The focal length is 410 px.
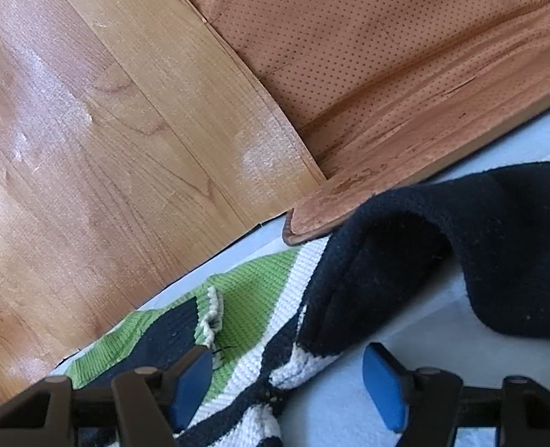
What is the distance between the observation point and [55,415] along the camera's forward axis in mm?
68

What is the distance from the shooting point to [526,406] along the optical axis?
2.82 inches

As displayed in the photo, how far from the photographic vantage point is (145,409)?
7.5cm

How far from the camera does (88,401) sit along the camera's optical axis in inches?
3.21

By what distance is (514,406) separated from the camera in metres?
0.069

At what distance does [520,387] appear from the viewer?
7.7cm

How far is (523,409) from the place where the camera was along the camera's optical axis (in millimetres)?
67

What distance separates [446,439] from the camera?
62mm

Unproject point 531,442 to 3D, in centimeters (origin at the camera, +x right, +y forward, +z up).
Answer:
(4.4, 5.3, -3.7)

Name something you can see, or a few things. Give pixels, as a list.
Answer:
- brown perforated mat [404, 39]
- black sleeve [541, 255]
